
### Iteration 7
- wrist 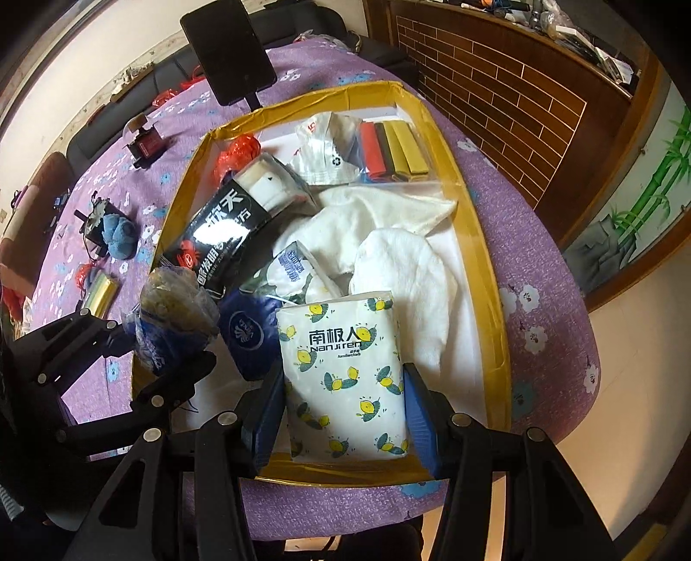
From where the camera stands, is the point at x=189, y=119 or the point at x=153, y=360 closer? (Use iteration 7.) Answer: The point at x=153, y=360.

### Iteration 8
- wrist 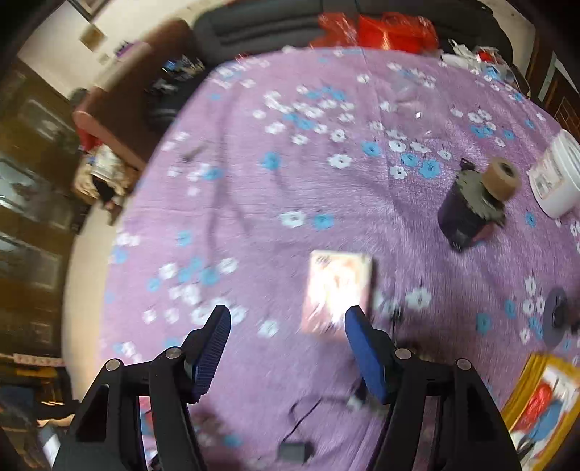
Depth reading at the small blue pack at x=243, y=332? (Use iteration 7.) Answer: 15.0 cm.
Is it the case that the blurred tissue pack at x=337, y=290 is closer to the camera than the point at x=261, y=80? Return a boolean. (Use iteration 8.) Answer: True
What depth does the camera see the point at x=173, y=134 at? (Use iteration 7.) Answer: 34.8 cm.
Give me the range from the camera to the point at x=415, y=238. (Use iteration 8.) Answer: 18.8 cm.
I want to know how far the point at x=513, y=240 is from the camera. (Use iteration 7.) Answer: 16.6 cm.
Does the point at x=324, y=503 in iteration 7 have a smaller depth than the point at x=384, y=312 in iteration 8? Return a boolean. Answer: True
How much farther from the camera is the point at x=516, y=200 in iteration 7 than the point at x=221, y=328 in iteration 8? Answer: 7.4 cm.
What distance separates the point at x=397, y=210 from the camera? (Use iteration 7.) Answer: 16.7 cm.
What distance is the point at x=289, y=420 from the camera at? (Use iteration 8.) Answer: 17.8 cm.
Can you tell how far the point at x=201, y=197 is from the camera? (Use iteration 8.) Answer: 27.5 cm.
